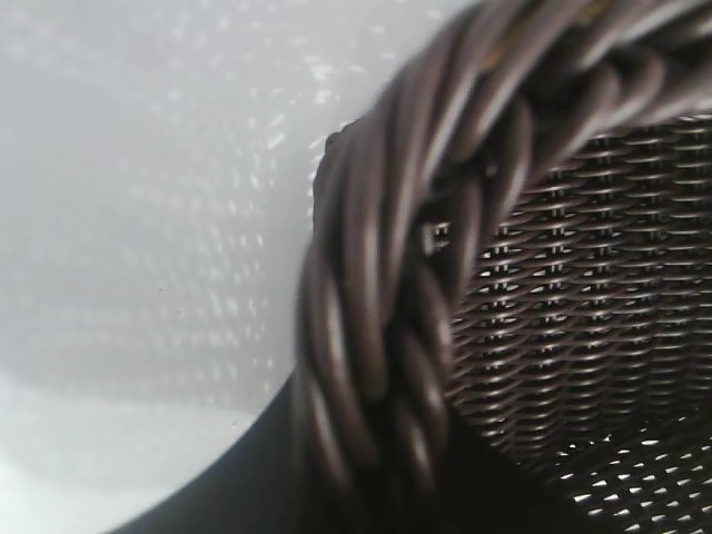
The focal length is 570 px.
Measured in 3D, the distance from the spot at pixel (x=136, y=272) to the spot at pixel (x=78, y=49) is 2.6 inches.
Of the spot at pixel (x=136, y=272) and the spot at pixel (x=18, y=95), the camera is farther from the spot at pixel (x=136, y=272).
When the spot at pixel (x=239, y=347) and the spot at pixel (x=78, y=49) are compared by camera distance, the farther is the spot at pixel (x=239, y=347).
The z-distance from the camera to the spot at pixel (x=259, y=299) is 7.8 inches.
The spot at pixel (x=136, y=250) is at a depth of 7.0 inches.
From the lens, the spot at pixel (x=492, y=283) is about 7.9 inches away.
